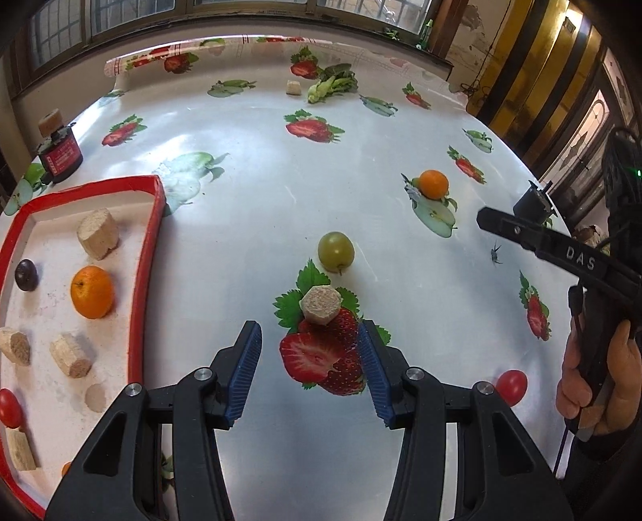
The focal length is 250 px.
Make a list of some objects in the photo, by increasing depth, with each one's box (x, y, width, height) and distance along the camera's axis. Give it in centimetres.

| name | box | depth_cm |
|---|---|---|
| green leafy vegetable | [273, 290, 30, 43] | 16.0 |
| green grape | [318, 232, 37, 42] | 16.6 |
| green leafy vegetable | [336, 287, 24, 29] | 17.2 |
| green leafy vegetable | [296, 259, 35, 38] | 17.6 |
| orange fruit | [418, 170, 31, 30] | 23.5 |
| green leafy vegetable | [307, 63, 51, 40] | 36.0 |

